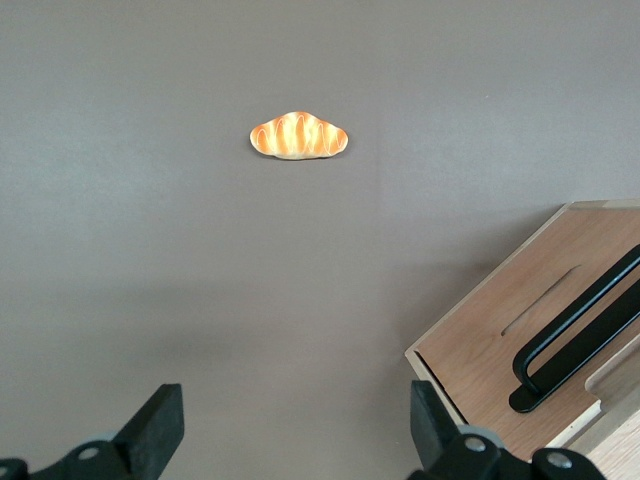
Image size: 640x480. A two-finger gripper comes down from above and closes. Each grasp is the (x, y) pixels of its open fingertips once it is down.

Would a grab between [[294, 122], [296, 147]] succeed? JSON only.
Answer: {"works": false, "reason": "too_narrow"}

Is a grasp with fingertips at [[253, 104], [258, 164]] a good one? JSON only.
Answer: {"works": false, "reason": "slips"}

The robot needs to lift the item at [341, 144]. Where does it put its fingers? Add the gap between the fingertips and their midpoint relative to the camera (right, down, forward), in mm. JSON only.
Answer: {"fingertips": [[293, 106], [297, 163]], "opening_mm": 79, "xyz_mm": [-38, -154, 540]}

